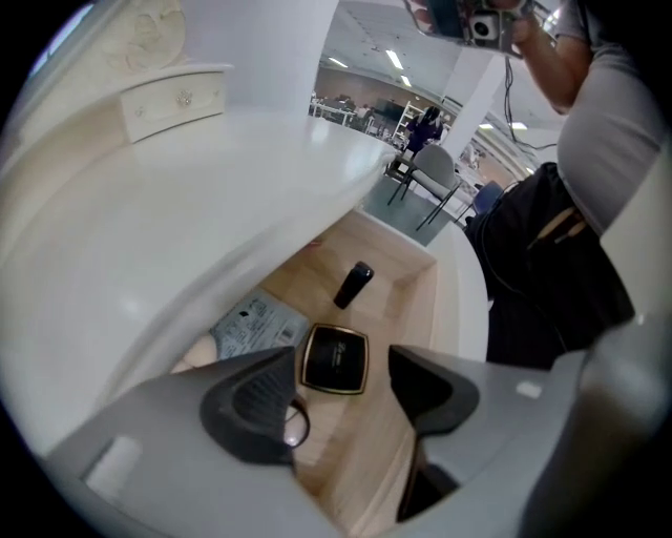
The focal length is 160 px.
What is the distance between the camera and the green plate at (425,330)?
can't see any green plate
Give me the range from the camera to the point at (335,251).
254 mm
